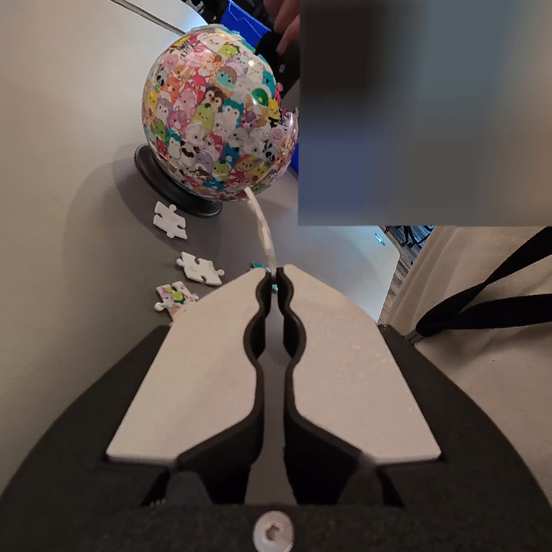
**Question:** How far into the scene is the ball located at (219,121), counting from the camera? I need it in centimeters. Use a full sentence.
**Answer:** The ball located at (219,121) appears at a camera distance of 24.6 cm.

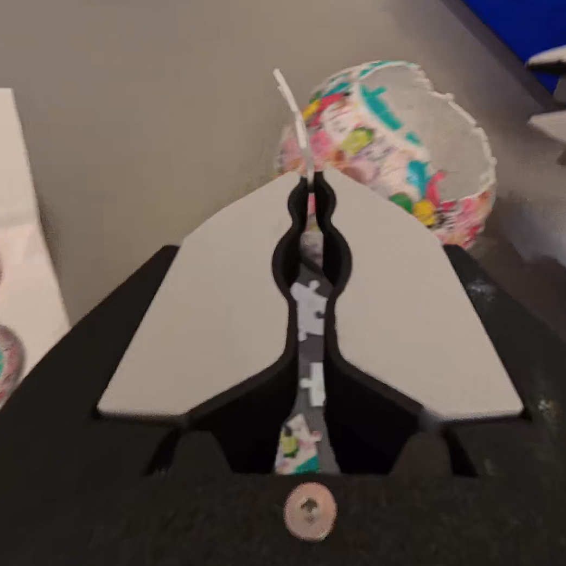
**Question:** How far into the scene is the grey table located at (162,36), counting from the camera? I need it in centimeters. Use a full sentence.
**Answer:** The grey table located at (162,36) appears at a camera distance of 32.1 cm.

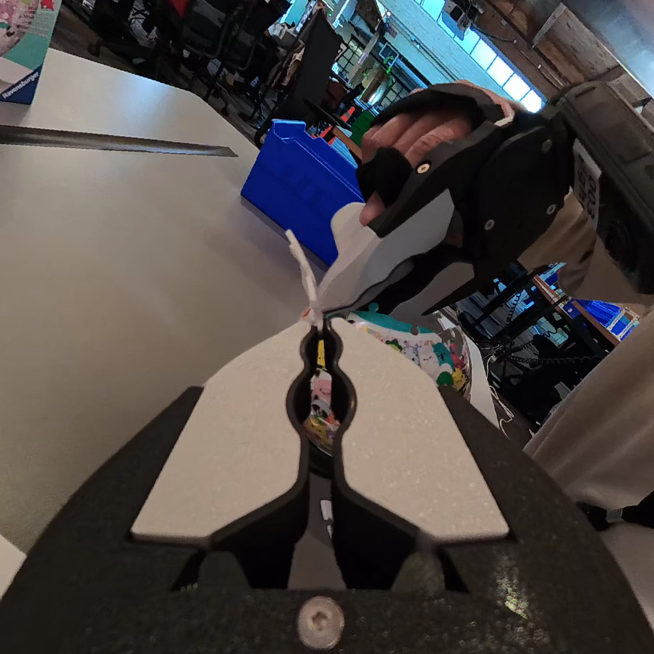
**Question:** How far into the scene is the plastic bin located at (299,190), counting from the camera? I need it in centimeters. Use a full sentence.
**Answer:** The plastic bin located at (299,190) appears at a camera distance of 52.9 cm.

